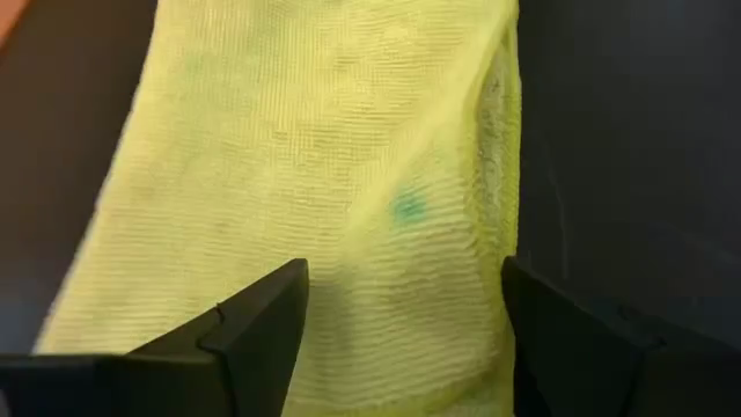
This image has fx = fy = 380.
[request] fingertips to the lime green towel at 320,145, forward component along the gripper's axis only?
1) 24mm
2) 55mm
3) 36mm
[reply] 3
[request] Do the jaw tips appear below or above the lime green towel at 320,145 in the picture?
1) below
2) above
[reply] 1
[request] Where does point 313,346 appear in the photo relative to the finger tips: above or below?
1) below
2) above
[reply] 1
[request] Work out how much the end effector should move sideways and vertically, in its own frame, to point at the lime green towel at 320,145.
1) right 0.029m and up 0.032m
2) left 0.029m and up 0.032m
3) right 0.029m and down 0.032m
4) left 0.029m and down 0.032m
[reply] 2
